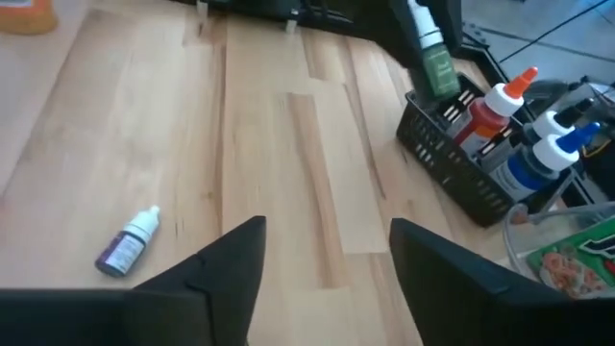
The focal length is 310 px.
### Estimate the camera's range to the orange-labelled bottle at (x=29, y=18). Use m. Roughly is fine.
The depth is 0.27 m.

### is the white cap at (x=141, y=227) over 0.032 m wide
no

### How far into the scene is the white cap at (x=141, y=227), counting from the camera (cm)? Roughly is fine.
20 cm from the camera.

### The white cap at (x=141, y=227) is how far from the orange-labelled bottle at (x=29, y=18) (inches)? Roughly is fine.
Just about 9 in.

